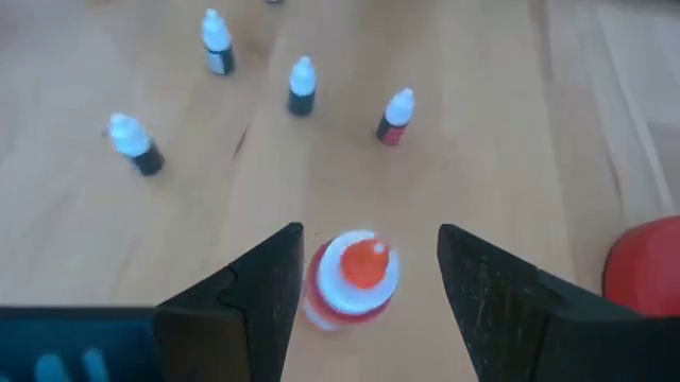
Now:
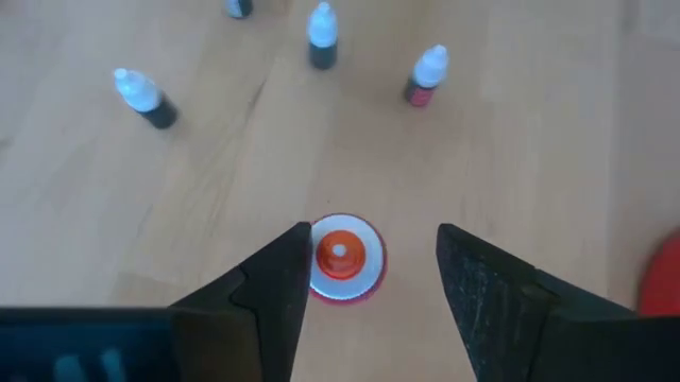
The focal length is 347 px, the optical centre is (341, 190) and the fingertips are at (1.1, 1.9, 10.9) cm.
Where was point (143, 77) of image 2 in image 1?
[137, 123]
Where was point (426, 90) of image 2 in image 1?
[398, 129]
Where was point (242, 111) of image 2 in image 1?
[228, 156]
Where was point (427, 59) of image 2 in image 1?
[397, 102]
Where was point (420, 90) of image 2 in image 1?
[392, 129]
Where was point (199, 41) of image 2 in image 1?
[183, 96]
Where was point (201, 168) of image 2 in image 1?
[188, 208]
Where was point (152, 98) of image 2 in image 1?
[143, 142]
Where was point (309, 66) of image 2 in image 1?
[289, 113]
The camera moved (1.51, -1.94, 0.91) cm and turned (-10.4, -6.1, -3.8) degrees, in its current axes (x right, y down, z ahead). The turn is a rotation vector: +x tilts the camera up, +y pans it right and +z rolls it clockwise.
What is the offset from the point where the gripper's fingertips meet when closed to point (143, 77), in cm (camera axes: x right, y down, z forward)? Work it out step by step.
Match in image 1: (137, 123)
Lens distortion: small
Corrected for the turn = (137, 123) rotated by (10.4, 6.1, 3.8) degrees = (181, 48)
Parallax in x = 181 − 143 = 38 px
Pixels from centre = 181 − 341 = -160 px
Depth = (focal length × move right − pixels from centre × move ahead) / parallax = (347 × 1.51 − (-160) × 0.91) / 38 = (523.97 − (-145.6)) / 38 = 669.57 / 38 = 17.6 cm
Right of the camera = (x − centre x) × depth / focal length = (143 − 341) × 17.6 / 347 = -10.0 cm
Down from the camera = (y − centre y) × depth / focal length = (77 − 190) × 17.6 / 347 = -5.7 cm
From the fingertips = (right, down, depth) − fingertips = (-10.0, -5.7, 17.6) − (1.1, 1.9, 10.9) = (-11.1, -7.6, 6.7) cm
Between the fingers? no
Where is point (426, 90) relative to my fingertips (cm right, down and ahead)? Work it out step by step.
Match in image 1: (398, 129)
Lens distortion: small
Corrected for the turn = (398, 129) rotated by (10.4, 6.1, 3.8) degrees = (447, 64)
Parallax in y = 64 − 90 = -26 px
Pixels from centre = 64 − 190 = -126 px
Depth = (focal length × move down − pixels from centre × move ahead) / parallax = (347 × (-1.94) − (-126) × 0.91) / (-26) = (-673.18 − (-114.66)) / (-26) = -558.52 / (-26) = 21.5 cm
Right of the camera = (x − centre x) × depth / focal length = (426 − 341) × 21.5 / 347 = 5.3 cm
Down from the camera = (y − centre y) × depth / focal length = (90 − 190) × 21.5 / 347 = -6.2 cm
From the fingertips = (right, down, depth) − fingertips = (5.3, -6.2, 21.5) − (1.1, 1.9, 10.9) = (4.2, -8.1, 10.6) cm
Between the fingers? no
